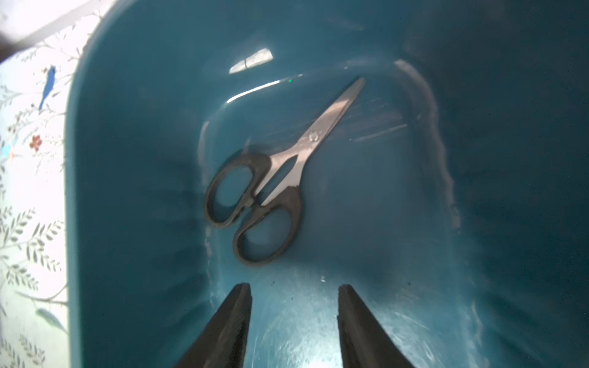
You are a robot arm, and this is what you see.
What is the forward (approach-axis) distance from the jaw tips to the black-handled scissors at (264, 165) in centimeters? Return JSON.
Answer: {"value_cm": 5.7}
to point at the black-handled scissors at (264, 165) how must the gripper move in left right and up down
In centimeters, please. Return JSON. Positive means right and down.
Answer: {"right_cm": -1.8, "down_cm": -3.9}
